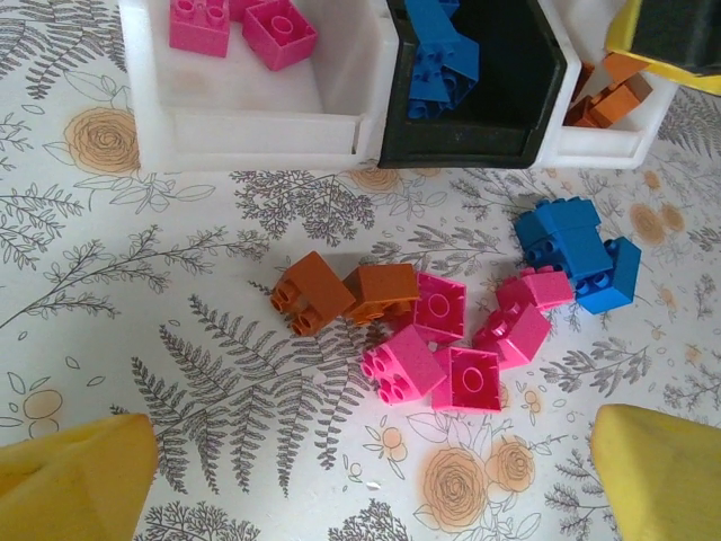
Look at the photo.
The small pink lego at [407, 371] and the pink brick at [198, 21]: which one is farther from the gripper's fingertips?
the pink brick
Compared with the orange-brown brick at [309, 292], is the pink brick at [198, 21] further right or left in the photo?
left
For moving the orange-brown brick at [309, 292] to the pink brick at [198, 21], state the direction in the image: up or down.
up
